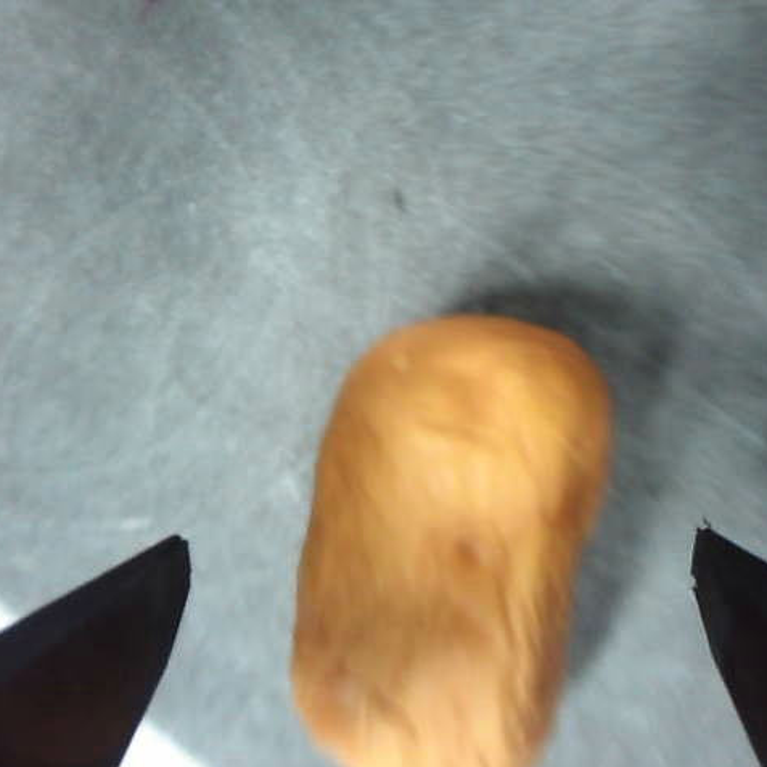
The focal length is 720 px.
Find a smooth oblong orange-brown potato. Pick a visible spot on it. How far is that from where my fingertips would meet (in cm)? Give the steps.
Where the fingertips would meet: at (446, 557), depth ≈ 12.3 cm
Smooth oblong orange-brown potato: at (465, 459), depth ≈ 10.6 cm
Forward = object depth - fingertip depth = 10.6 - 12.3 = -1.7 cm
Right of the fingertips ≈ 0.3 cm
Down from the fingertips ≈ -1.9 cm
Total distance = sqrt(forward^2 + right^2 + down^2) = sqrt((-1.7)^2 + 0.3^2 + (-1.9)^2) = 2.6 cm
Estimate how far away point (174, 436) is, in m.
0.169
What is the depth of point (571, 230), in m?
0.145
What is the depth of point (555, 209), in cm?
14.5
